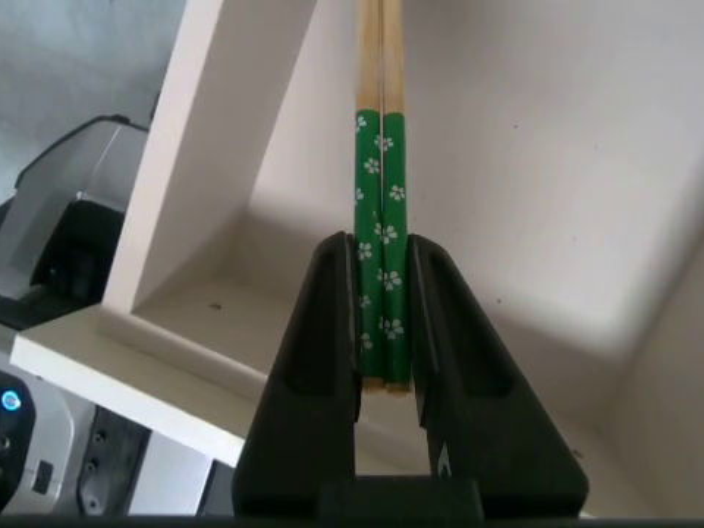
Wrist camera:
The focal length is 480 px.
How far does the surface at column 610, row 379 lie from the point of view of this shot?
37.2 cm

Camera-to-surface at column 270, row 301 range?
38.9 cm

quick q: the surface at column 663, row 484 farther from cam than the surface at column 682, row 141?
no

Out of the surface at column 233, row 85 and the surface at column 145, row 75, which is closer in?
the surface at column 233, row 85

